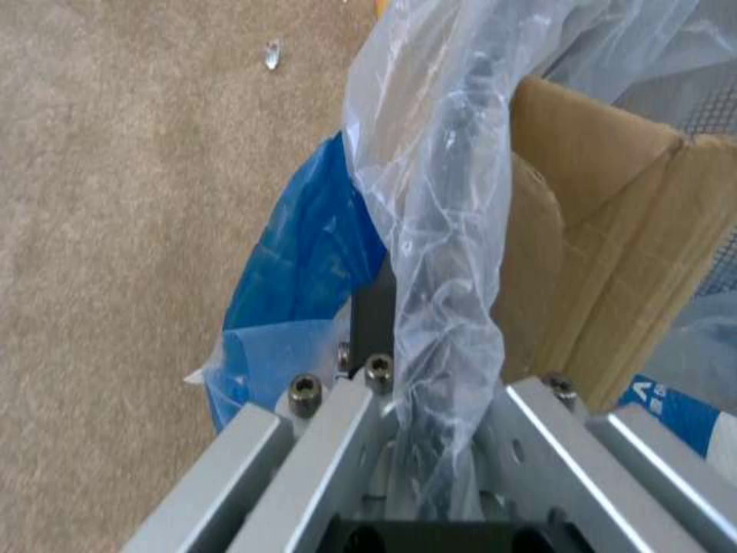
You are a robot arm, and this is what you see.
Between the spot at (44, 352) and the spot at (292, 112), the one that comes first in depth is the spot at (44, 352).
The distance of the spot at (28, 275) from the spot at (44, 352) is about 7.1 centimetres.
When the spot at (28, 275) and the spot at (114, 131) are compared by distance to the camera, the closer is the spot at (28, 275).
